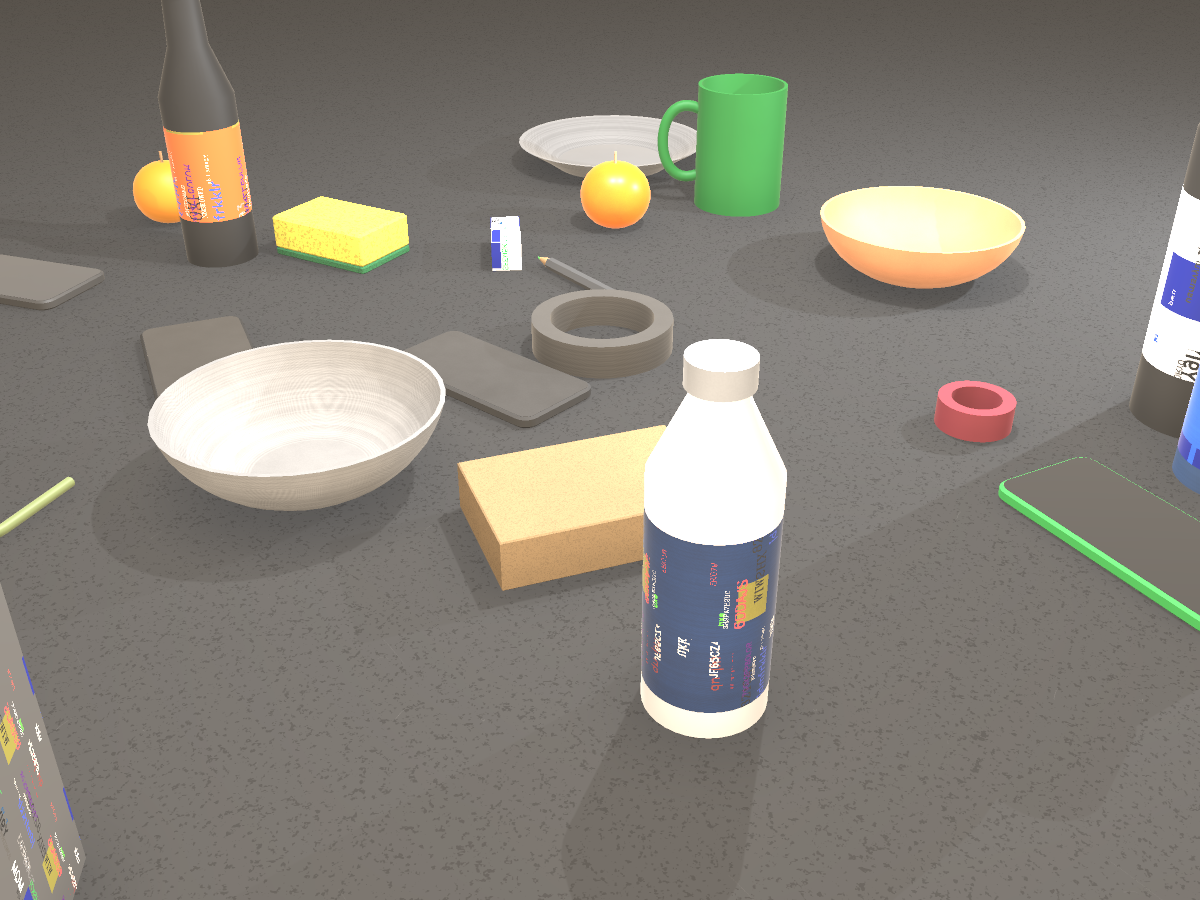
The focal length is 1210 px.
Quick one: depth of the bottle at pixel 711,550?
Options: 487 millimeters | 936 millimeters
487 millimeters
Quick one: depth of the bowl at pixel 298,422?
Options: 771 millimeters | 528 millimeters
771 millimeters
Quick one: depth of the pencil at pixel 572,274?
Options: 351 millimeters | 989 millimeters | 209 millimeters | 589 millimeters
989 millimeters
Quick one: depth of pixel 694,532?
Options: 210 millimeters | 319 millimeters | 484 millimeters
484 millimeters
Quick one: depth of pixel 675,711?
Options: 875 millimeters | 535 millimeters
535 millimeters
Quick one: depth of pixel 890,842?
Options: 486 millimeters | 904 millimeters | 262 millimeters | 1681 millimeters
486 millimeters
